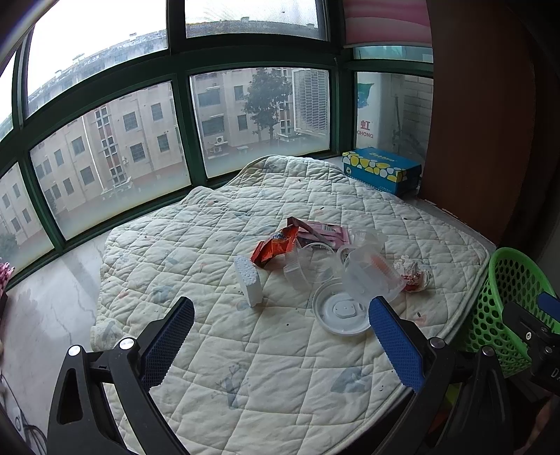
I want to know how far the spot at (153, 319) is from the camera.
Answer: 29.3 cm
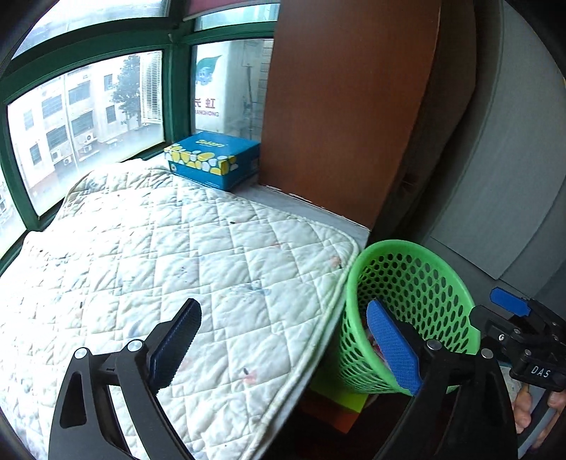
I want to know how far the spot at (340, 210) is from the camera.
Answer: 46.7 cm
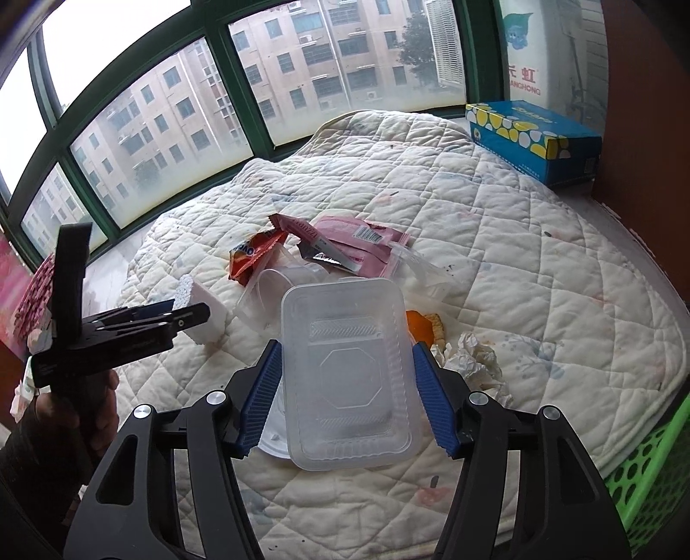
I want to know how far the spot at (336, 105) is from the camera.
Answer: 57.0 cm
